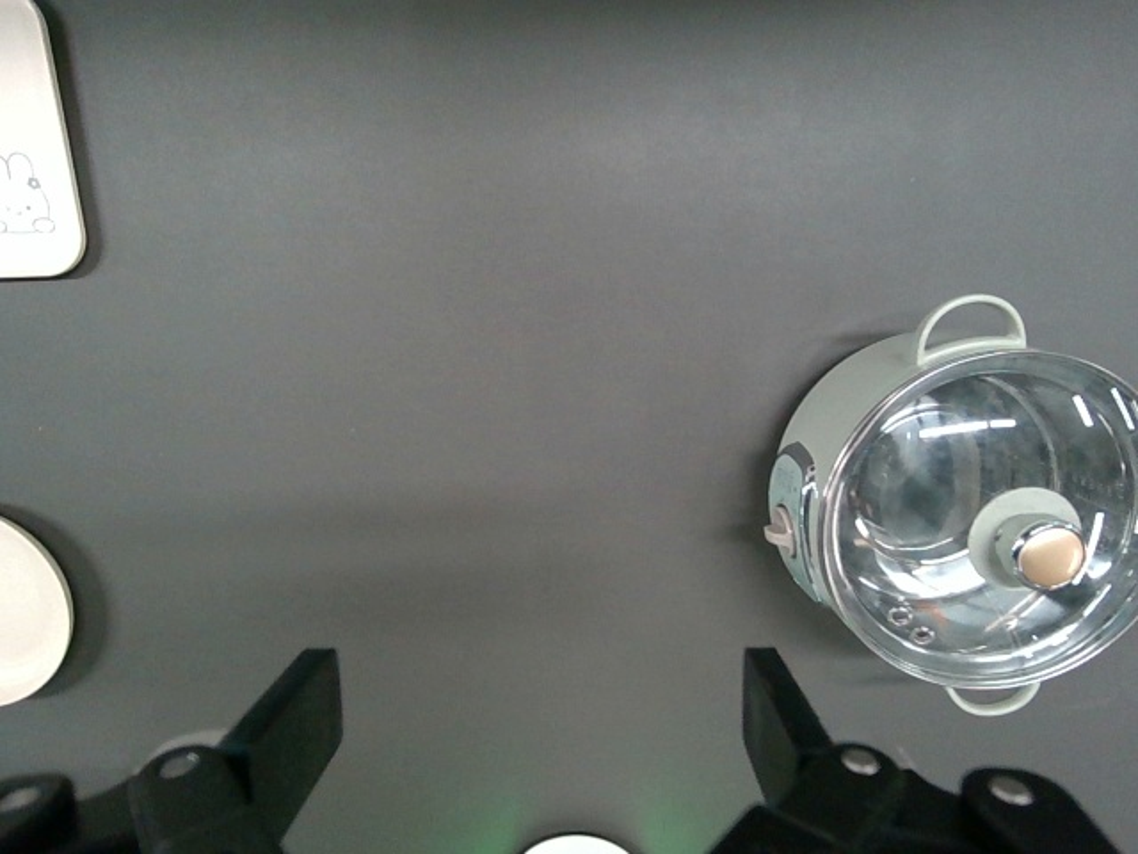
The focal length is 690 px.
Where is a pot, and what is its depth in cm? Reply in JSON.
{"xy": [953, 475], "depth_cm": 53.8}
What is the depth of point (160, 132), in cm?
54.9
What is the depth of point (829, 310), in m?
0.566
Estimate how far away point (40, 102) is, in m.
0.542
